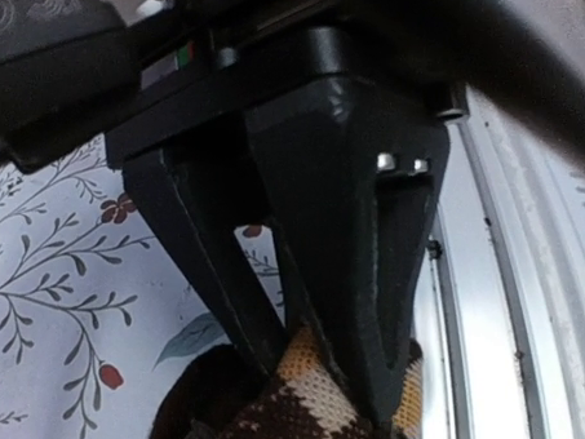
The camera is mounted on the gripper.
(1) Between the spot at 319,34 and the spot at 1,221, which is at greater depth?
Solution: spot at 1,221
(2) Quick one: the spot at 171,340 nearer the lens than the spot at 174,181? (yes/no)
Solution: no
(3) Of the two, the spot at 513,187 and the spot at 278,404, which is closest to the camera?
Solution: spot at 278,404
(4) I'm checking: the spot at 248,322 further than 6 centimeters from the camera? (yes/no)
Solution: yes
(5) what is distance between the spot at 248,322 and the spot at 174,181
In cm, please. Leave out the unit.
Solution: 4
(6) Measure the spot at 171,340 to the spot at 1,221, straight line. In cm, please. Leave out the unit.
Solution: 11
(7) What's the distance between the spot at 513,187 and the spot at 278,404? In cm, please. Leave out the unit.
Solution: 17
